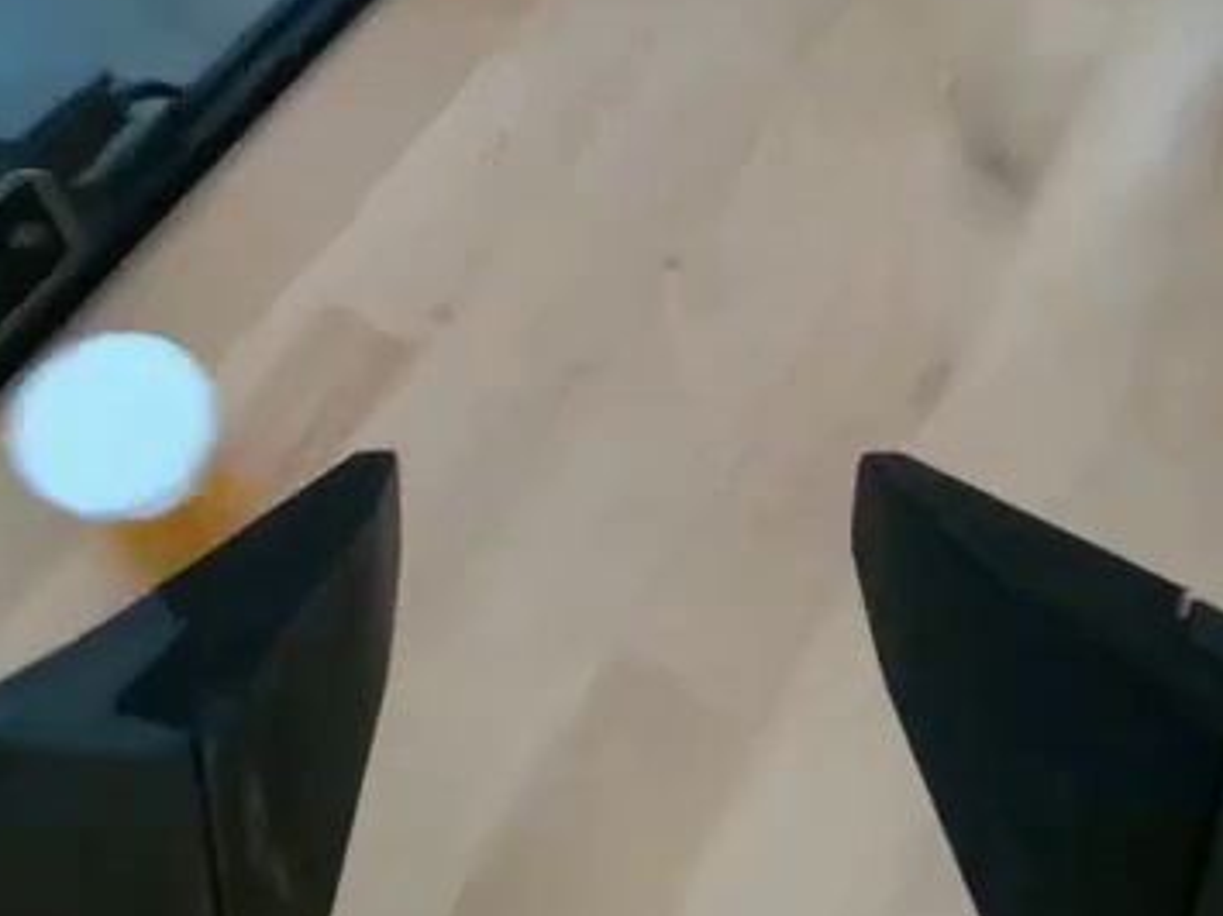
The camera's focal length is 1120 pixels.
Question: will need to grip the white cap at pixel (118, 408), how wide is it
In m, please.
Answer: 0.046 m.

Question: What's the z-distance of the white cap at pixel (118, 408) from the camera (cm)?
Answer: 25.5 cm.

